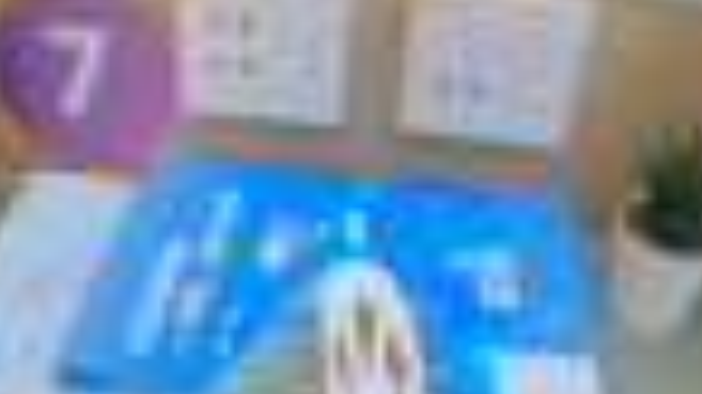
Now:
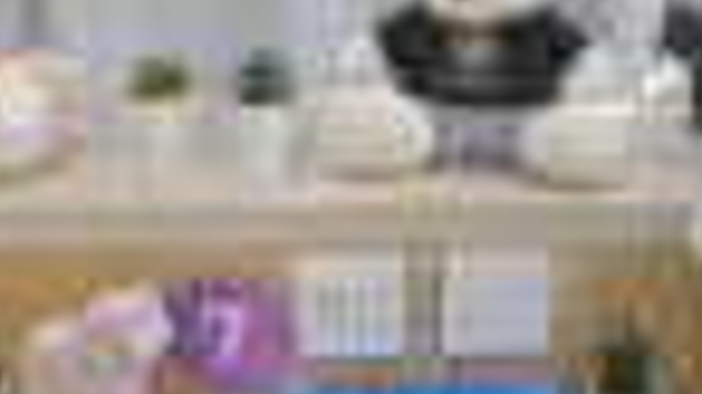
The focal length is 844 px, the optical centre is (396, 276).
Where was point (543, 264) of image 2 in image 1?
[576, 9]
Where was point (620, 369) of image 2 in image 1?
[675, 195]
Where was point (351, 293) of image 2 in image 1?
[263, 17]
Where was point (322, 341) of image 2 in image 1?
[215, 90]
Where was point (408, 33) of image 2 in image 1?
out of view
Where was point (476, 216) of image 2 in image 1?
out of view
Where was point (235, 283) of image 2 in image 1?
out of view
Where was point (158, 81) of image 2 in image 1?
out of view
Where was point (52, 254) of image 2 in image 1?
out of view
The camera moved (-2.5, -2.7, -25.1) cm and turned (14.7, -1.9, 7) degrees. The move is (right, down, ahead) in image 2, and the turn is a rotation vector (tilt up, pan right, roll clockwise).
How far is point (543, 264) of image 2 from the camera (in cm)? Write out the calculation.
Match in image 1: (576, 9)
Lens distortion: too large to triangulate
Depth by eye ≈ 66.6 cm
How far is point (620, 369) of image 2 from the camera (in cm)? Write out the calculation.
Match in image 1: (675, 195)
Lens distortion: too large to triangulate
Depth by eye ≈ 65.5 cm
